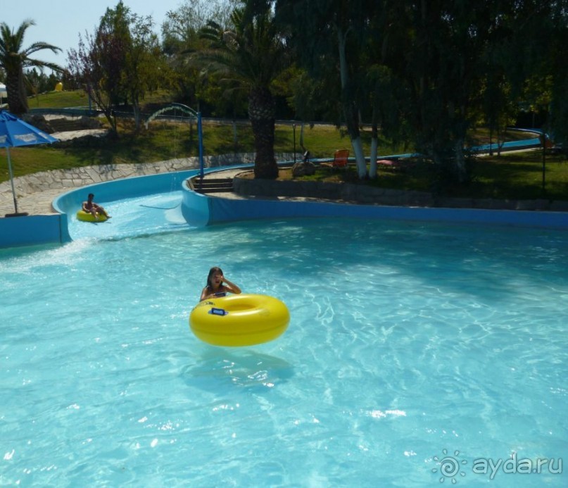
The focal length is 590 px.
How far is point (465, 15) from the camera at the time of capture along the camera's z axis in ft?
56.0

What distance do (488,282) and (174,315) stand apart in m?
5.81

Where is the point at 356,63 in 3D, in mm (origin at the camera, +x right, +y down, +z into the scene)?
(2514, -6274, 20500)

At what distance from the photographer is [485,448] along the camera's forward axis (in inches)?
226

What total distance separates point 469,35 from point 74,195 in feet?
48.1

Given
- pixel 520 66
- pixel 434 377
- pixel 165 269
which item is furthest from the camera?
pixel 520 66

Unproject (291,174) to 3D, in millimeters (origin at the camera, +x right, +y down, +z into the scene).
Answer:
(266, -2638, 22375)

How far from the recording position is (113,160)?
2847 centimetres

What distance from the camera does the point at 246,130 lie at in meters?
38.1

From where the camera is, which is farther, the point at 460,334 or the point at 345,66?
the point at 345,66

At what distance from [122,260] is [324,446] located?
8951mm

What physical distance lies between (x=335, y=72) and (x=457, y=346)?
14.4m

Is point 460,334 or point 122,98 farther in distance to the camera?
point 122,98

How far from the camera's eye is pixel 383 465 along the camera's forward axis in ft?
18.3

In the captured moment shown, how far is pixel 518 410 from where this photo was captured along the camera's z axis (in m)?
6.47

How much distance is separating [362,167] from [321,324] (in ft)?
39.4

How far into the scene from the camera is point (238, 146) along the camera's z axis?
114ft

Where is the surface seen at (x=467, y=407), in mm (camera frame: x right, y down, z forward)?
(2036, 1810, 6551)

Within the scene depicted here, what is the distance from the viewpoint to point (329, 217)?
1781 cm

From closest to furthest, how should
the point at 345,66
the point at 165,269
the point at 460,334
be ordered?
1. the point at 460,334
2. the point at 165,269
3. the point at 345,66

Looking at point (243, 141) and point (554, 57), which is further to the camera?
point (243, 141)

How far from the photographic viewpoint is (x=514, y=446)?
5.77 metres

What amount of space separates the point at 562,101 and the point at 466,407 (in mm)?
11024
